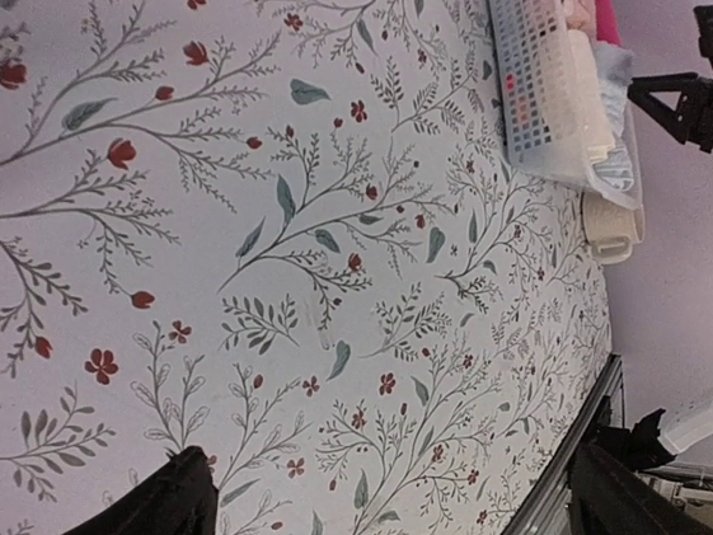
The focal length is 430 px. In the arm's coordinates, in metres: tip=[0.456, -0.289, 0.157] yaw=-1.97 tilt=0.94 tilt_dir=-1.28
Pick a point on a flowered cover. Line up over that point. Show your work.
Flowered cover: pixel (272, 256)
Where the gripper would land: (176, 376)
Offset right in the image ≈ 0.059 m
Offset up in the image ≈ 0.066 m
Image right, in the arm's axes = (cos(yaw), sin(yaw)) = (cos(-1.97), sin(-1.97)) = (-0.389, -0.921)
Image up, in the arm's axes = (-sin(yaw), cos(yaw)) = (0.921, -0.389)
Move = offset right · image right + offset up · image up = 0.059 · (-0.389, -0.921) + 0.066 · (0.921, -0.389) = (0.038, -0.080) m
New position = tip + move = (0.456, -0.289) + (0.038, -0.080) = (0.494, -0.369) m
Length of the move = √(0.038² + (-0.080)²) = 0.089 m
Already lined up (within 0.02 m)? 0.089 ≥ 0.02, so no
